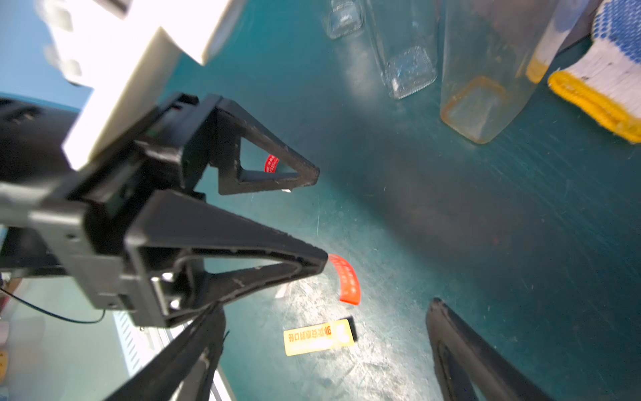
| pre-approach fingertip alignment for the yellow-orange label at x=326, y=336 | 0 cm right / 14 cm down |
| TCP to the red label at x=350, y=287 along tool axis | 10 cm |
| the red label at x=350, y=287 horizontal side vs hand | right |
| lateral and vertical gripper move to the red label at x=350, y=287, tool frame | 3 cm right / 10 cm down |
